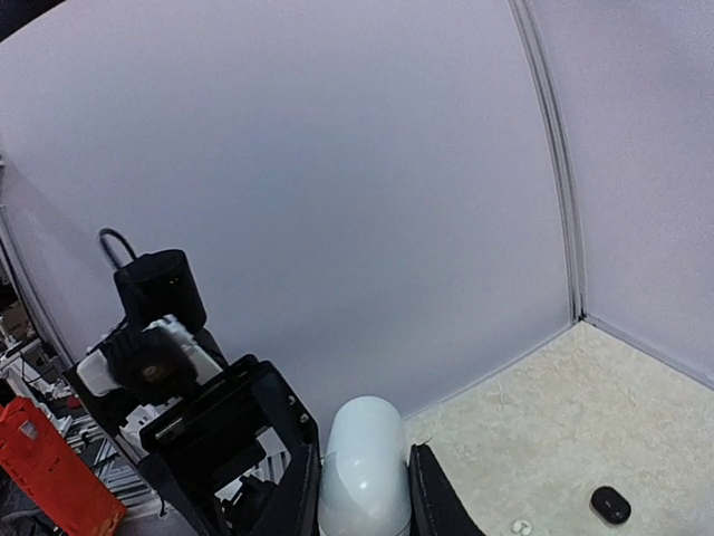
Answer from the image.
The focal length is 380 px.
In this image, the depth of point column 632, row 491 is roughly 37.2 cm.
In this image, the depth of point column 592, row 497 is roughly 38.7 cm.
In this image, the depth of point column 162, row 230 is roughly 53.9 cm.
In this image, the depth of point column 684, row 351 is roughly 52.4 cm.
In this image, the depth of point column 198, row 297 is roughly 27.7 cm.
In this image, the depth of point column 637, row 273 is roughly 60.5 cm.
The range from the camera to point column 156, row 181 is 51.8 cm.
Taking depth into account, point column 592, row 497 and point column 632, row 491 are 6.3 cm apart.
